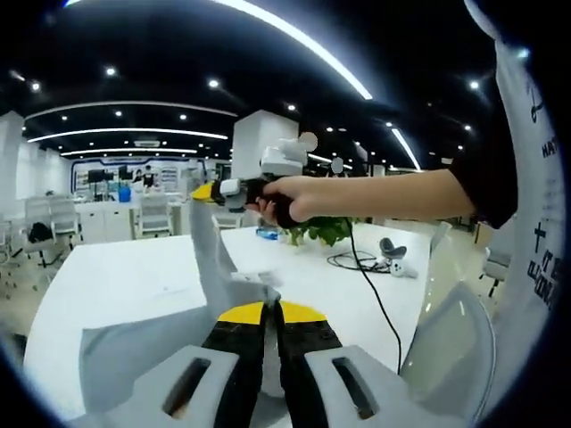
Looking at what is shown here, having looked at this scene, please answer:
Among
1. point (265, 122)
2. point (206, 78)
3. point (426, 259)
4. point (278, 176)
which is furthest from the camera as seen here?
point (265, 122)

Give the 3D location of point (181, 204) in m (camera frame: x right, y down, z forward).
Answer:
(-1.438, -0.185, 2.523)

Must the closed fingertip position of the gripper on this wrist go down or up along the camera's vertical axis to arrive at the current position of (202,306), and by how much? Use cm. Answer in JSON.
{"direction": "down", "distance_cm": 18.9}

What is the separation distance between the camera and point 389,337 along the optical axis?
1.080ft

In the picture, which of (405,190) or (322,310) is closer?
(405,190)

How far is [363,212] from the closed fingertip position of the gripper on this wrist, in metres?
0.170

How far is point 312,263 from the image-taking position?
0.797m

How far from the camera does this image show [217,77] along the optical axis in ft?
7.905

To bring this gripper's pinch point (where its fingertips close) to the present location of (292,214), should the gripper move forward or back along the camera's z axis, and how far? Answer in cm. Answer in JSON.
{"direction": "forward", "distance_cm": 14.4}

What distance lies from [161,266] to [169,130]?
5.040 metres

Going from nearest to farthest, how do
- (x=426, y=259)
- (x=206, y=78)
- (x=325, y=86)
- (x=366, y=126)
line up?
(x=426, y=259) < (x=206, y=78) < (x=325, y=86) < (x=366, y=126)

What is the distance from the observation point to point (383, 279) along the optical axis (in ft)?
2.099

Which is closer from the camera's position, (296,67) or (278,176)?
(278,176)

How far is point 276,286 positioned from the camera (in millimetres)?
588

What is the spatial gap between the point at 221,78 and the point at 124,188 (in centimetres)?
253.3

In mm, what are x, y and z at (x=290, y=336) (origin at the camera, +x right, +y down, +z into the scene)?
(5, 54, 74)

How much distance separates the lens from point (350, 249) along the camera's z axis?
100.7 centimetres

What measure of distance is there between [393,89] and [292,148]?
11.328ft

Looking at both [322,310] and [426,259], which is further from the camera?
[426,259]

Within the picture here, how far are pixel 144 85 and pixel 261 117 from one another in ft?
8.057

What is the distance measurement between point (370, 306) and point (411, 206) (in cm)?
39.8

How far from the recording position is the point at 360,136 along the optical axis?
4.404 meters

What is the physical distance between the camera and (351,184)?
239 mm

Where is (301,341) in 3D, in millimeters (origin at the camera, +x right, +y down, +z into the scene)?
(9, 54, 69)

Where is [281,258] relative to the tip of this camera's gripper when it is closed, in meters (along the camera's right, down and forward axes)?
(0.012, 0.135, 0.721)

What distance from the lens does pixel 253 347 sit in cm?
6.5

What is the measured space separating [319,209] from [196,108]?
4192mm
